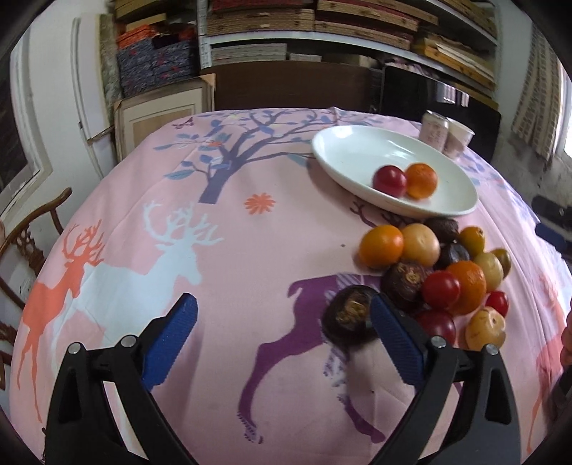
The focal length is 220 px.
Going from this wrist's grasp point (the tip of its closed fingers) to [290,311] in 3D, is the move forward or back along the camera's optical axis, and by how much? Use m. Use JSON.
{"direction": "forward", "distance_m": 0.022}

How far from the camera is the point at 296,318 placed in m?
0.149

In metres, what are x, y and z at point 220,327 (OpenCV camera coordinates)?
(-0.044, 0.065, 0.141)

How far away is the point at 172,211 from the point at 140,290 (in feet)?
0.348

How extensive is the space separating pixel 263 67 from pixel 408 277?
115.6cm

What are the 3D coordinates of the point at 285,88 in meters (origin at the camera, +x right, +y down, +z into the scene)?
(0.014, -0.750, 0.943)

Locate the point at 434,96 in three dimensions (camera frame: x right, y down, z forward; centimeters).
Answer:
(82.8, -75.8, 80.4)

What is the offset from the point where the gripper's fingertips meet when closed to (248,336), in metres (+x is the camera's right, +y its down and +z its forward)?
(-0.023, 0.034, 0.007)

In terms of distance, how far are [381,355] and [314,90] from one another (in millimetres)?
1170

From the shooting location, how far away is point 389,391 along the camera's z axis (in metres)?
0.106

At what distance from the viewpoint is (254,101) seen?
979 millimetres

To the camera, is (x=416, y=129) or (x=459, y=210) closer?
(x=459, y=210)

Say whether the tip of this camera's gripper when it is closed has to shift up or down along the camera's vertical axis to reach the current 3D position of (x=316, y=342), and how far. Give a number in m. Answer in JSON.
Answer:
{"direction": "down", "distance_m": 0.038}

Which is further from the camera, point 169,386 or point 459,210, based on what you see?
point 459,210

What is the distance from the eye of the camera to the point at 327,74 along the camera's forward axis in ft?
2.914

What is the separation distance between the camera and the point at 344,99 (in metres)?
0.968

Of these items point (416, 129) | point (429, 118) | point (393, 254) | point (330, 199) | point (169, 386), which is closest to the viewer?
point (169, 386)

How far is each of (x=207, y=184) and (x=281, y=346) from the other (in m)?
0.216

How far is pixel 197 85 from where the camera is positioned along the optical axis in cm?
87.5

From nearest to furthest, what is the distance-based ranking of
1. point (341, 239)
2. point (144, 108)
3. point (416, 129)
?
point (341, 239)
point (416, 129)
point (144, 108)

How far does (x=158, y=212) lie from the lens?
22.1 cm

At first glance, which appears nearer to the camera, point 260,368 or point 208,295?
point 260,368

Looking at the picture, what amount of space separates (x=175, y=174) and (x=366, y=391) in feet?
1.098

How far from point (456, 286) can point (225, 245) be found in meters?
0.192

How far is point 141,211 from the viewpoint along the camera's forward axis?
215 mm

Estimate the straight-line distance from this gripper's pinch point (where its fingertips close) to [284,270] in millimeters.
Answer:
48

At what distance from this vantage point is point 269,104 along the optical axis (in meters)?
0.993
